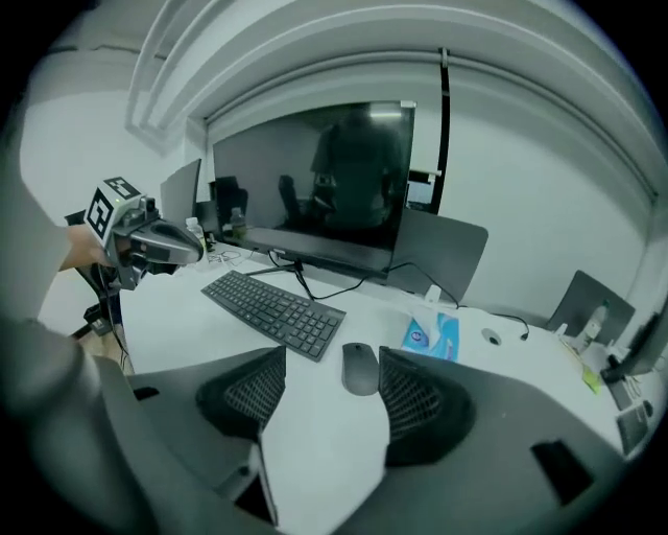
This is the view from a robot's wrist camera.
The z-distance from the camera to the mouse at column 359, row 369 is 0.227 m.
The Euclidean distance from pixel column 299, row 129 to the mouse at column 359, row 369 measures 0.488 m.
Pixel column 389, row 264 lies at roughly 0.330 m from the camera.
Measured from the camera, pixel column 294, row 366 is 0.246 m away.
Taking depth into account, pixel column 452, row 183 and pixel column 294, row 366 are 0.782 m apart.
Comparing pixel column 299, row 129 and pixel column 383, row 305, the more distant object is pixel column 383, row 305.
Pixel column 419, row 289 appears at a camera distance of 0.445 m.
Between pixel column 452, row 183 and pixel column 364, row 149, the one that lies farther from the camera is pixel column 452, row 183.
